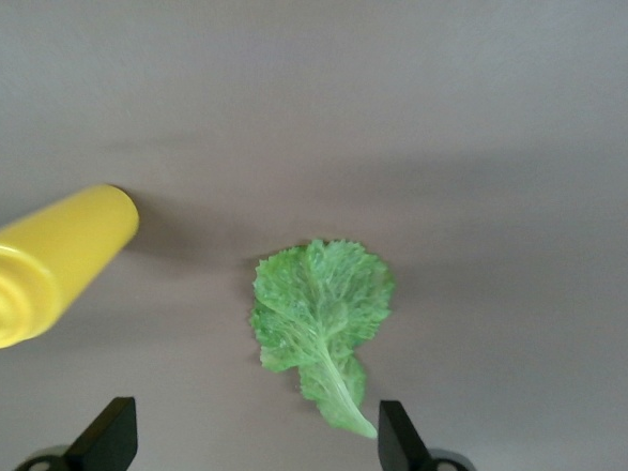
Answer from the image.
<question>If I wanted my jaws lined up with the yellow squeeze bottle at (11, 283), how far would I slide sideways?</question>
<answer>left by 0.099 metres</answer>
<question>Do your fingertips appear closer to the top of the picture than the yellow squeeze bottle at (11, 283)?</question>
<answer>no</answer>
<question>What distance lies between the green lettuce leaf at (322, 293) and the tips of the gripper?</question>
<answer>roughly 0.161 metres</answer>
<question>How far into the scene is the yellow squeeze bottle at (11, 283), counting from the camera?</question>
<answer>roughly 0.163 metres</answer>
